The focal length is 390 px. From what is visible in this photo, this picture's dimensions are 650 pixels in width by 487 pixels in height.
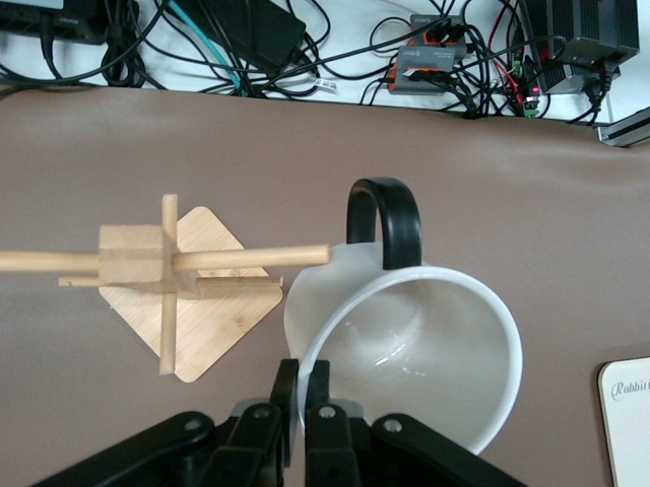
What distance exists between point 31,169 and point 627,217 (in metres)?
0.903

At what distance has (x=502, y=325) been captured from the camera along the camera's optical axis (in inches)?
6.58

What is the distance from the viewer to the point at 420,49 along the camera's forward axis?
587mm

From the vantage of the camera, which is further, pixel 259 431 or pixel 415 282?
pixel 415 282

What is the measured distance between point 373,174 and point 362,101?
0.118 meters

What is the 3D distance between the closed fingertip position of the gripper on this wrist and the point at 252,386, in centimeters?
35.6

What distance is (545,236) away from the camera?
63.7 centimetres

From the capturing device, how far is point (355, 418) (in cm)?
12.4

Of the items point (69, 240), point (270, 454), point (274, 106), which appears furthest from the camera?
point (274, 106)

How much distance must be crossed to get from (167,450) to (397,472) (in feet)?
0.201

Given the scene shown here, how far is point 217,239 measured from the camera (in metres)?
0.499

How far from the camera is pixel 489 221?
0.615 metres

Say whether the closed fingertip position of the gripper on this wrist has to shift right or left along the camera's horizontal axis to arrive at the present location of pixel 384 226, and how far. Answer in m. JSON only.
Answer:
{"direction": "right", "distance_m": 0.032}

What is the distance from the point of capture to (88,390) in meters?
0.447

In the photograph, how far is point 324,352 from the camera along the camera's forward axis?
0.233m

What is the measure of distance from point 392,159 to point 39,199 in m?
0.463

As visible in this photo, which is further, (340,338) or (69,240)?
(69,240)

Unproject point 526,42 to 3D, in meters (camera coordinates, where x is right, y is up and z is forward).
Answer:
(0.330, 0.343, 0.650)

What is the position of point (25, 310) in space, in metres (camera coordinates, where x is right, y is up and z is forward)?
(-0.344, -0.072, 0.443)

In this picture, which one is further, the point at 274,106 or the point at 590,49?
the point at 590,49

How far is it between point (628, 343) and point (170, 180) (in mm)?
756

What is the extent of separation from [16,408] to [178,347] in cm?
17.6

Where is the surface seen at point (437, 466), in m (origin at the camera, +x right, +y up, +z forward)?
(0.026, -0.052, 0.093)

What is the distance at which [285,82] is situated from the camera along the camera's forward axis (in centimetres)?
57.2

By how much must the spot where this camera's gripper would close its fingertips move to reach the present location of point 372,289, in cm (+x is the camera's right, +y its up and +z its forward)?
(2.7, 4.7, -1.7)

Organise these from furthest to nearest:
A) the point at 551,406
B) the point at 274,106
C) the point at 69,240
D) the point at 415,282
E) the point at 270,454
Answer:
the point at 551,406, the point at 274,106, the point at 69,240, the point at 415,282, the point at 270,454

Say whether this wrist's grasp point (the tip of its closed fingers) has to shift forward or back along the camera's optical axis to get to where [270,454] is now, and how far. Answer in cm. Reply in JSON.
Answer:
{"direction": "back", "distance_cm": 6.3}
